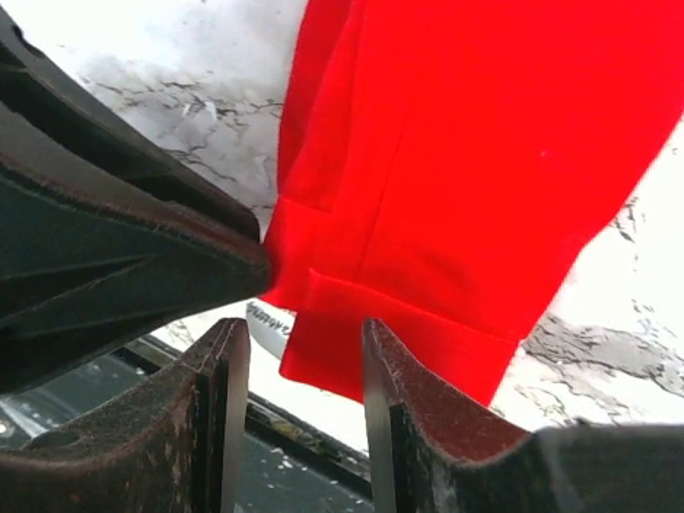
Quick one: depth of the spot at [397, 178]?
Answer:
15.1 centimeters
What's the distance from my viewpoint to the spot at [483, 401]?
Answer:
16.6 centimeters
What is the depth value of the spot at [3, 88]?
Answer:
12.3 centimeters
